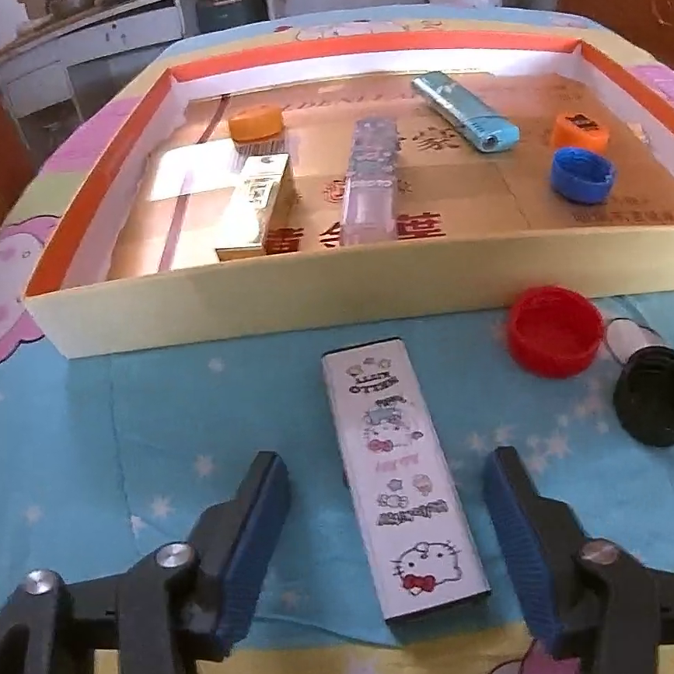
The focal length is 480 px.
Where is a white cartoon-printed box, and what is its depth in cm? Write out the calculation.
Position in the image: (403, 482)
Edge pixels: (350, 491), (446, 461)
Apparent size = sqrt((446 - 350)^2 + (491 - 461)^2) = 101 px
Actual size ≈ 2.5 cm
Depth = focal length * actual size / apparent size = 480 * 2.5 / 101 = 11.9 cm
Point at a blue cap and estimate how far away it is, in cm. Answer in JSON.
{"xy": [581, 175], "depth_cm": 20.0}
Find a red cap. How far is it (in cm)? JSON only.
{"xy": [554, 330], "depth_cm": 14.5}
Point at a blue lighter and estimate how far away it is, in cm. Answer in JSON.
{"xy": [465, 111], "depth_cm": 22.3}
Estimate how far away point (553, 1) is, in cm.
123.7
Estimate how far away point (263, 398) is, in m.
0.139
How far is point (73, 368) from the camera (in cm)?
14.7
